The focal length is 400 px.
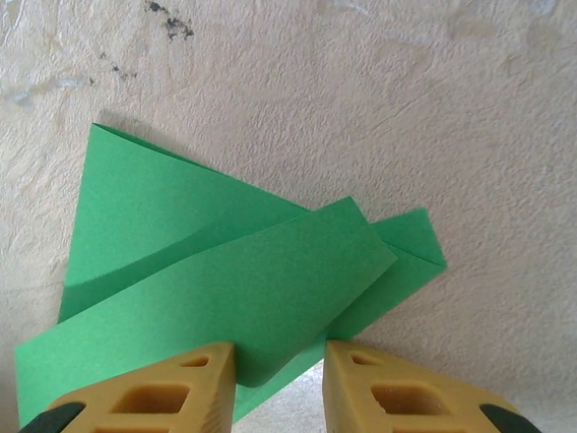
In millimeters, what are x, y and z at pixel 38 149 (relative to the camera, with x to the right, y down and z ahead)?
(-66, -18, 104)

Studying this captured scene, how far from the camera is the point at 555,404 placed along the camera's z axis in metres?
0.078

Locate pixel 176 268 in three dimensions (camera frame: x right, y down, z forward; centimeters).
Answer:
(-2.6, 1.2, 9.3)

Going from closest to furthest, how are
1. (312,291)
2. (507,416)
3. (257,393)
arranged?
(507,416), (312,291), (257,393)

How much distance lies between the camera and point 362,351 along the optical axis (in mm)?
84

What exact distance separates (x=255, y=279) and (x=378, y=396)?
3.3cm

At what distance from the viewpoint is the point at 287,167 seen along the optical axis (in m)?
0.082

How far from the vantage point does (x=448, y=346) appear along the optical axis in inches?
3.23

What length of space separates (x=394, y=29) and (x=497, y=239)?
41mm

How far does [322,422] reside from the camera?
0.325 feet

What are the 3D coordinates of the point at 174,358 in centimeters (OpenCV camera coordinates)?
(-2.3, 2.9, 8.1)

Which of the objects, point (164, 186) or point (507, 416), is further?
point (164, 186)

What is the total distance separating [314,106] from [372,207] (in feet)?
0.074

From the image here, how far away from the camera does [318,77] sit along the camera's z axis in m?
0.074

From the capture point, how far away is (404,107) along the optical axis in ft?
0.233

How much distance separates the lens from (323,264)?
80mm

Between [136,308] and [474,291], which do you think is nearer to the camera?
[474,291]

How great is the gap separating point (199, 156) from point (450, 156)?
0.168 feet

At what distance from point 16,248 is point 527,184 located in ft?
0.439

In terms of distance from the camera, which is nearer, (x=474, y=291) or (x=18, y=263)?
(x=474, y=291)

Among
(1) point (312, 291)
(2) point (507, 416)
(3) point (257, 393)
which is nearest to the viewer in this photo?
(2) point (507, 416)

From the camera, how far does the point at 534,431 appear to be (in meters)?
0.058

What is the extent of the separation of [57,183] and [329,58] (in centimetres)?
7.9
